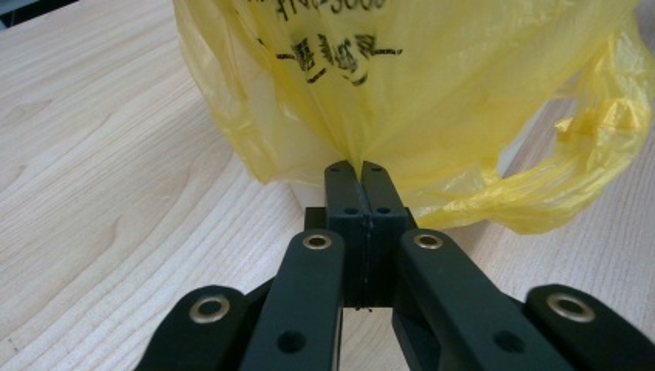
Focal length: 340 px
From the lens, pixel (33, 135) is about 244 millimeters away.
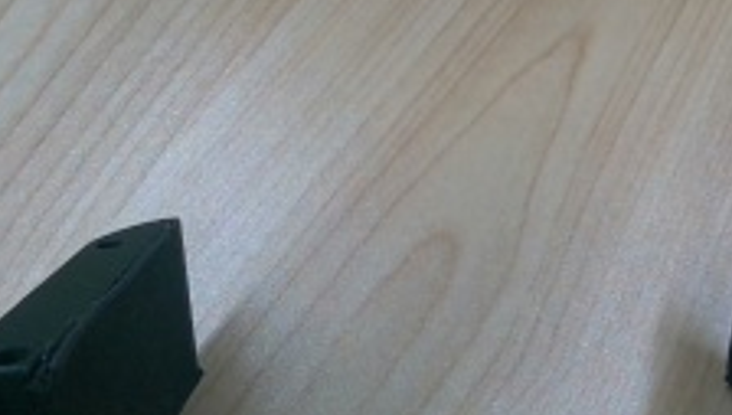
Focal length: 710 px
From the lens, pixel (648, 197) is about 112 millimeters away.
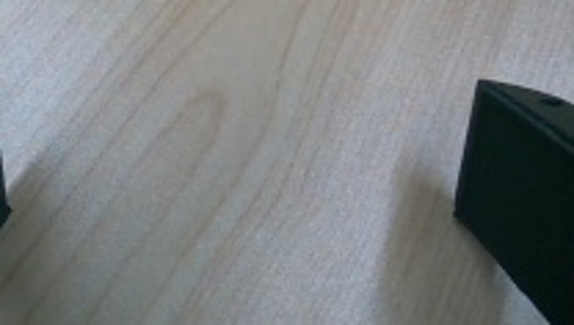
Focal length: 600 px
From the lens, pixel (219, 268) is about 98 millimeters away.
